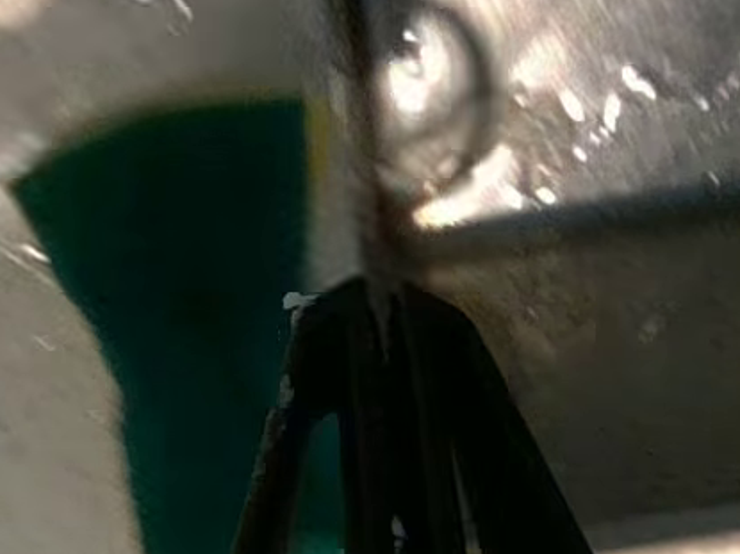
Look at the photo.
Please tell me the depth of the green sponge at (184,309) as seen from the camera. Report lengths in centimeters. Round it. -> The camera is 22 centimeters from the green sponge at (184,309).
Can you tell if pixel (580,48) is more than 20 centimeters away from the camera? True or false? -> true
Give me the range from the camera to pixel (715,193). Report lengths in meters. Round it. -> It's roughly 0.44 meters from the lens.
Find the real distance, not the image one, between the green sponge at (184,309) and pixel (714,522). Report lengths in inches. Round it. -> 5 inches or so.
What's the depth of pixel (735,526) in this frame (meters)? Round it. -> I'd say 0.25 meters.
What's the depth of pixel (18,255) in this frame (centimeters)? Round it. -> The depth is 23 centimeters.
